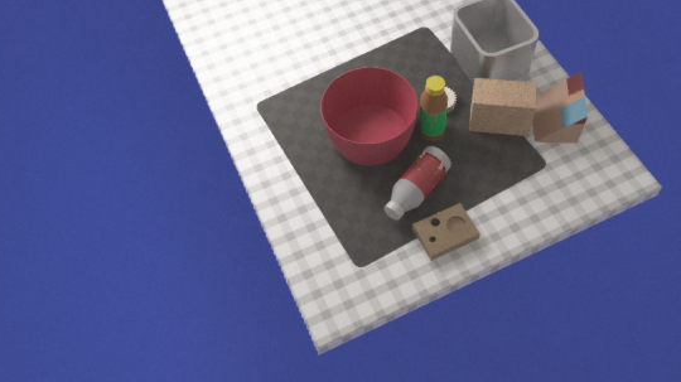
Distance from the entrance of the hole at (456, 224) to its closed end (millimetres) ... 6 mm
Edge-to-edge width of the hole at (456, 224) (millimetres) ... 31 mm
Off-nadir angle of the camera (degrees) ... 31 degrees
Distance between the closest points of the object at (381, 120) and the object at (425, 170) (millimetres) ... 31 mm
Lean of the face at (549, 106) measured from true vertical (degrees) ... 44 degrees
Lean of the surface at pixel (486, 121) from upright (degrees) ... 0 degrees
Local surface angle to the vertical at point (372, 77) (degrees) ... 5 degrees
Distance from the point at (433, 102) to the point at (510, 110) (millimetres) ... 133 mm
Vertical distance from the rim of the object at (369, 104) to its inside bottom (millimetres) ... 83 mm
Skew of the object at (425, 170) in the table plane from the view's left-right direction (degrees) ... 52 degrees
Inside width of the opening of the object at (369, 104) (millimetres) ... 156 mm
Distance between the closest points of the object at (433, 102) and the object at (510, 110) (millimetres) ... 42 mm
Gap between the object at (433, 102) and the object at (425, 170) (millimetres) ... 37 mm
